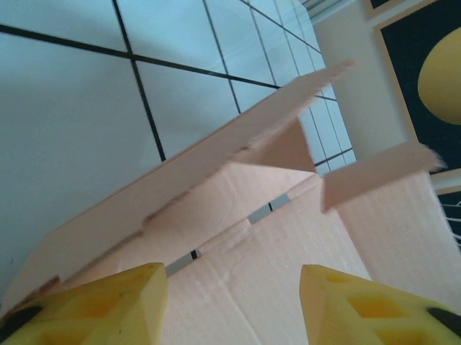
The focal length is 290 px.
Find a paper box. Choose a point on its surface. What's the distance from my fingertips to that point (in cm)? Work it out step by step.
Where the fingertips would meet: at (233, 277), depth ≈ 9.4 cm
Paper box: at (369, 221), depth ≈ 12.6 cm
Ahead = object depth - fingertip depth = 12.6 - 9.4 = 3.2 cm
Right of the fingertips ≈ 6.1 cm
Down from the fingertips ≈ -1.3 cm
Distance = √(ahead² + right² + down²) = √(3.2² + 6.1² + (-1.3)²) = 7.0 cm
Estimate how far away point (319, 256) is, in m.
0.13
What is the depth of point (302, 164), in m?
0.12
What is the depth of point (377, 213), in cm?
12.5
